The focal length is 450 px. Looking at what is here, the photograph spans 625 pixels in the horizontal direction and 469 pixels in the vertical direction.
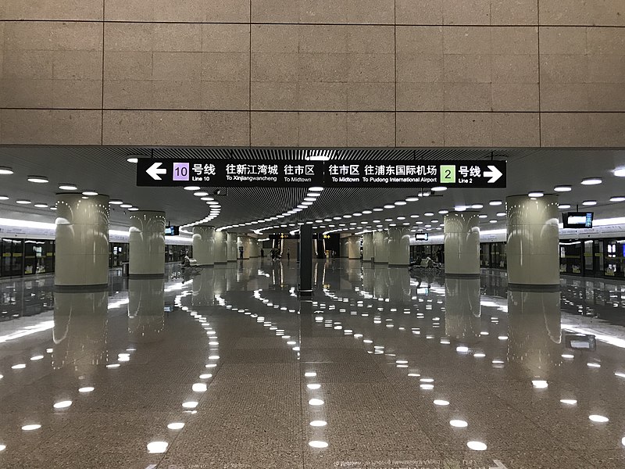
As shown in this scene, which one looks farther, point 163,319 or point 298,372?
point 163,319

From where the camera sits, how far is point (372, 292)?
1997 centimetres

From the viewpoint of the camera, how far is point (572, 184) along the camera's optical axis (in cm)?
1739

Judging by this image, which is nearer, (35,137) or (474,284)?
(35,137)

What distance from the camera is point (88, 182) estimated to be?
17172 mm

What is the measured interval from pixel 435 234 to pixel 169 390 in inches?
2462

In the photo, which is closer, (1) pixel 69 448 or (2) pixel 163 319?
(1) pixel 69 448

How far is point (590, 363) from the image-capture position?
7.38 m

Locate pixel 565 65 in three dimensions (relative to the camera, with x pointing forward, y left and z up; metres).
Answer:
(9.52, -5.34, 3.58)

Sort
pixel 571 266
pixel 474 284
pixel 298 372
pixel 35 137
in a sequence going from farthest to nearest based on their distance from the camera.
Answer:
pixel 571 266, pixel 474 284, pixel 35 137, pixel 298 372

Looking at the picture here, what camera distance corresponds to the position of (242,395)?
572cm

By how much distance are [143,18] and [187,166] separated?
3.18 m

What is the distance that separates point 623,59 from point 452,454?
946 cm

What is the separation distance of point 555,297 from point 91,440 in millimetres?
17951

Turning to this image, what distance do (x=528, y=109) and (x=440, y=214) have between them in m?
26.6

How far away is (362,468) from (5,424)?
151 inches

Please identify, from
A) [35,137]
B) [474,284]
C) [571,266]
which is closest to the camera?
[35,137]

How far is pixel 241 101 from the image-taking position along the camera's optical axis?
371 inches

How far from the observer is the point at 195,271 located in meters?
40.7

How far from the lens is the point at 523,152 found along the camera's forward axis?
11.7 metres

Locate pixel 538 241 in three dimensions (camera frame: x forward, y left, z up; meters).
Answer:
(20.88, -10.48, -0.34)

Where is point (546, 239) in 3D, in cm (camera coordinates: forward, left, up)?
(2091, -1086, -24)

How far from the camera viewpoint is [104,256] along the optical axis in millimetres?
21438
